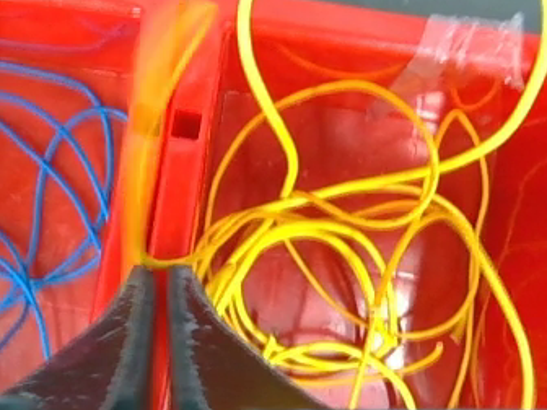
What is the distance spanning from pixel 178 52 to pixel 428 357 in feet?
0.45

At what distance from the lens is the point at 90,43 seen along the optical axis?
0.18 m

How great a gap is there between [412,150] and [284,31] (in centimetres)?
9.3

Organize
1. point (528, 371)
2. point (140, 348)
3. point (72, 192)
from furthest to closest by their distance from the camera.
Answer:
point (72, 192)
point (528, 371)
point (140, 348)

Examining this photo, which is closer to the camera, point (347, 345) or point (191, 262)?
point (191, 262)

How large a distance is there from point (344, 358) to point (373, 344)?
0.01 meters

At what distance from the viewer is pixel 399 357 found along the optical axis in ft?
0.74

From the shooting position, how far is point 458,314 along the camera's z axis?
22.3 cm

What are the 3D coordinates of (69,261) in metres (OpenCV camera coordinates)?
(-0.073, 0.020, 0.220)

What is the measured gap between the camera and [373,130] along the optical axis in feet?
0.76

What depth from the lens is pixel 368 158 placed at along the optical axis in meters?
0.23

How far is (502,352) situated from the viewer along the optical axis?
0.676 feet

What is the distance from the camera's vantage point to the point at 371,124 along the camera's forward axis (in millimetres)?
231

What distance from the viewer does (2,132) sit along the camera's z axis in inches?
8.65

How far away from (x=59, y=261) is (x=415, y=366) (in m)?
0.13

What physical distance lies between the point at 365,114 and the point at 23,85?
0.402ft

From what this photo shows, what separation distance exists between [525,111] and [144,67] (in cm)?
9.2

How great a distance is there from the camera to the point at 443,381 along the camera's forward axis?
228 mm

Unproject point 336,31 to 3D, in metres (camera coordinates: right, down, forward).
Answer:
(0.014, -0.041, 0.154)

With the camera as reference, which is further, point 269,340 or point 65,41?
point 269,340

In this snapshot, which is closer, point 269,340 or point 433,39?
point 433,39

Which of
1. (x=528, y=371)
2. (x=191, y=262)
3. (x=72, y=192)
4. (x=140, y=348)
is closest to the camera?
(x=140, y=348)

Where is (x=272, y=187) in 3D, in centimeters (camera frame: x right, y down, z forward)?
(-0.1, -0.6, 22.8)
